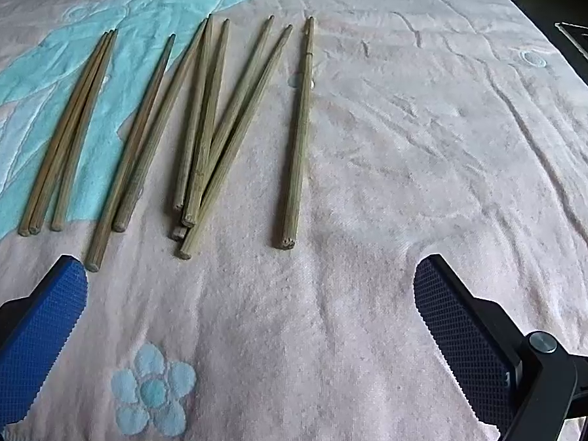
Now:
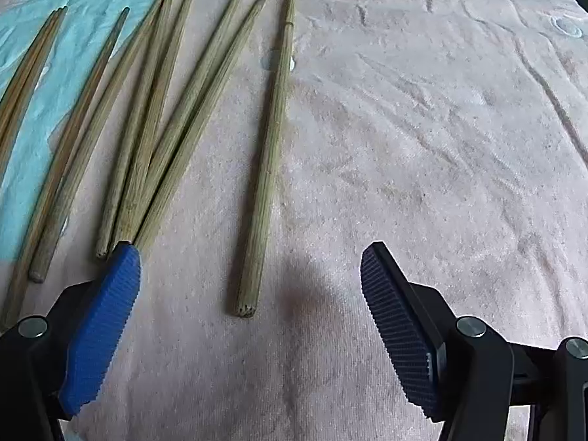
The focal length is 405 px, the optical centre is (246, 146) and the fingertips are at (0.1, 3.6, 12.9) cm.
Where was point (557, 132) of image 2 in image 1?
[516, 135]
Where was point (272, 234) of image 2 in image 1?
[303, 197]
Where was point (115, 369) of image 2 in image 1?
[188, 292]
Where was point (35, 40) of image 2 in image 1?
[92, 55]
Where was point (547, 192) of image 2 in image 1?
[504, 175]
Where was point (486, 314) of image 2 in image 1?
[458, 252]
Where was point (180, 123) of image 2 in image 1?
[230, 122]
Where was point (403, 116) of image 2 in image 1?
[396, 122]
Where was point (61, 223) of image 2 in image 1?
[139, 189]
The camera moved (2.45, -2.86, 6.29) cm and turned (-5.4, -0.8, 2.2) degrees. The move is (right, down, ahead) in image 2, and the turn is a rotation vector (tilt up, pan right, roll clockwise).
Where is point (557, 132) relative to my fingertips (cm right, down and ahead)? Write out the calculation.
In image 1: (516, 135)
Lens distortion: significant, but it mostly cancels in the depth
Without the rotation = (516, 135) rotated by (5.4, 0.8, -2.2) degrees = (525, 86)
Parallax in y = 86 - 132 = -46 px
Pixels from centre = 86 - 146 = -60 px
Depth = (focal length × move down - pixels from centre × move ahead) / parallax = (405 × (-2.86) - (-60) × 6.29) / (-46) = (-1158.3 - (-377.4)) / (-46) = -780.9 / (-46) = 17.0 cm
Right of the camera ≈ 16.7 cm
Down from the camera ≈ -0.8 cm
From the fingertips = (right, down, depth) - fingertips = (16.7, -0.8, 17.0) - (0.1, 3.6, 12.9) = (16.6, -4.4, 4.1) cm
If I closed now, would that point be between the fingertips? no
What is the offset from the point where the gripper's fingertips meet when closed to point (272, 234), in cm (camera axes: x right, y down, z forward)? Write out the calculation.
In image 1: (303, 197)
Lens distortion: small
Without the rotation = (303, 197) rotated by (5.4, 0.8, -2.2) degrees = (310, 156)
Parallax in y = 156 - 234 = -78 px
Pixels from centre = 156 - 146 = 10 px
Depth = (focal length × move down - pixels from centre × move ahead) / parallax = (405 × (-2.86) - 10 × 6.29) / (-78) = (-1158.3 - 62.9) / (-78) = -1221.2 / (-78) = 15.7 cm
Right of the camera = (x - centre x) × depth / focal length = (272 - 246) × 15.7 / 405 = 1.0 cm
Down from the camera = (y - centre y) × depth / focal length = (234 - 146) × 15.7 / 405 = 3.4 cm
From the fingertips = (right, down, depth) - fingertips = (1.0, 3.4, 15.7) - (0.1, 3.6, 12.9) = (0.9, -0.2, 2.8) cm
If I closed now, would that point be between the fingertips? no
